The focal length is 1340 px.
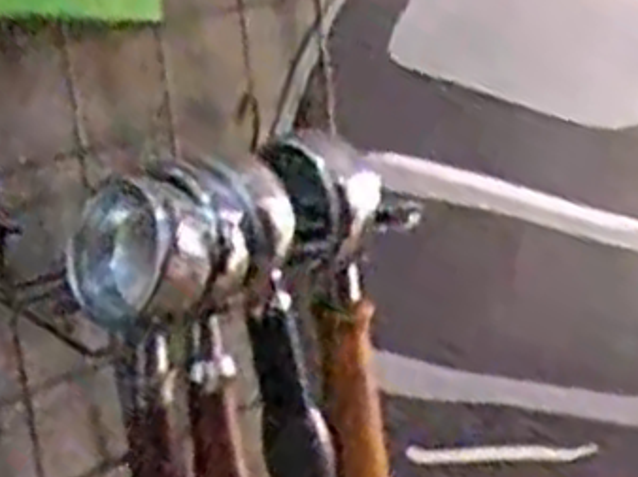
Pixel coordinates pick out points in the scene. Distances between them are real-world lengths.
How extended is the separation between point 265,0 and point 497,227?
293 millimetres

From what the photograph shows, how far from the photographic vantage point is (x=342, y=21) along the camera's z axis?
788 millimetres

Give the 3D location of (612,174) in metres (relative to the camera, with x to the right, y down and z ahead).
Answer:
(0.223, -0.048, 1.048)

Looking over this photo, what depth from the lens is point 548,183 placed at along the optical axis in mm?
1000

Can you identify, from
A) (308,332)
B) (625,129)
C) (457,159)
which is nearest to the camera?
(308,332)

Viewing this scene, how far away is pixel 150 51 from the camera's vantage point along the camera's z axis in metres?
0.691

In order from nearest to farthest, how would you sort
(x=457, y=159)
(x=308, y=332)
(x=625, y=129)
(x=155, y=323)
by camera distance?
(x=155, y=323), (x=308, y=332), (x=457, y=159), (x=625, y=129)

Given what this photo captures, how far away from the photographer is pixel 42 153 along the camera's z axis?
25.97 inches

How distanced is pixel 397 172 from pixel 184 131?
183 millimetres

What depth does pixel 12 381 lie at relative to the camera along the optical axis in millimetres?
659

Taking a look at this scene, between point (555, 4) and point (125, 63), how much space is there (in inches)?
15.34

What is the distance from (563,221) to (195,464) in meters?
0.454

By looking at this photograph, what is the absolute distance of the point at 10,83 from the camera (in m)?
0.641

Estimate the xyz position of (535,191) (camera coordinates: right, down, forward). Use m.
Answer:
(0.155, -0.033, 0.987)

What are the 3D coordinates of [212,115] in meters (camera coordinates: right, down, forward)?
(-0.058, -0.066, 0.727)

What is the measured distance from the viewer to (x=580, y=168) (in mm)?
1021

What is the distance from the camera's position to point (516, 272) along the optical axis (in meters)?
0.986

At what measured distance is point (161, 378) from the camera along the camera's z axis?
0.619 m

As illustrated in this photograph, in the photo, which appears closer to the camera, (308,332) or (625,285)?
(308,332)

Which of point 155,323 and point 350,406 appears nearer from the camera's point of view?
point 155,323

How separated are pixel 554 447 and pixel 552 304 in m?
0.108

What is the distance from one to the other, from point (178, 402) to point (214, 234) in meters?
0.090

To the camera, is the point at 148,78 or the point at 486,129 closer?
the point at 148,78
